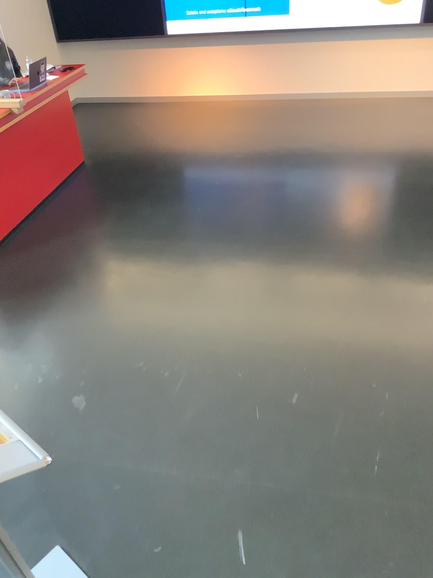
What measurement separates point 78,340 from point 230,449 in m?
1.19

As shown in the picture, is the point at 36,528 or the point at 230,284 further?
the point at 230,284

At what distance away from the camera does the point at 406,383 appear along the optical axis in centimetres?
244

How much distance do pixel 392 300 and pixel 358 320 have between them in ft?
1.01

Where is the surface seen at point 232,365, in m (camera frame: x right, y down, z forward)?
(0.09, 0.46, 2.63)

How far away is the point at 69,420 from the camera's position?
7.85 ft

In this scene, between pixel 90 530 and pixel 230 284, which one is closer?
pixel 90 530

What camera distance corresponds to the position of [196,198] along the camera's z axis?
437cm

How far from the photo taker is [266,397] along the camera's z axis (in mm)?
2436

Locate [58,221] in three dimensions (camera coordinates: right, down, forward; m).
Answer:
(-1.37, -0.54, 4.18)

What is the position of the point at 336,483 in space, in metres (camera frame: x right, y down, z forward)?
(0.51, 0.85, 2.03)

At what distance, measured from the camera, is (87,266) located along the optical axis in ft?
11.6

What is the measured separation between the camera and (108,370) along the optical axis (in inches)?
105

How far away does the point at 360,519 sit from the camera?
75.0 inches

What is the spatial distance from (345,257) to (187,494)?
204 centimetres

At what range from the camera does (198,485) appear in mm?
2064

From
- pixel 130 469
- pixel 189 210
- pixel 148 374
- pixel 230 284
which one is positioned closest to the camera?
pixel 130 469

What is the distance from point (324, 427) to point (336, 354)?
502mm

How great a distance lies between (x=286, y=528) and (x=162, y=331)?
1346 mm

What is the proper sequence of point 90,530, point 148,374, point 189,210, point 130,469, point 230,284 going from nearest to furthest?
point 90,530
point 130,469
point 148,374
point 230,284
point 189,210

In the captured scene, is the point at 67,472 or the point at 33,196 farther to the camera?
the point at 33,196

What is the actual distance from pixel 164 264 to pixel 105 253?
513 millimetres

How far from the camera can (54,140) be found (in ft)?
14.8
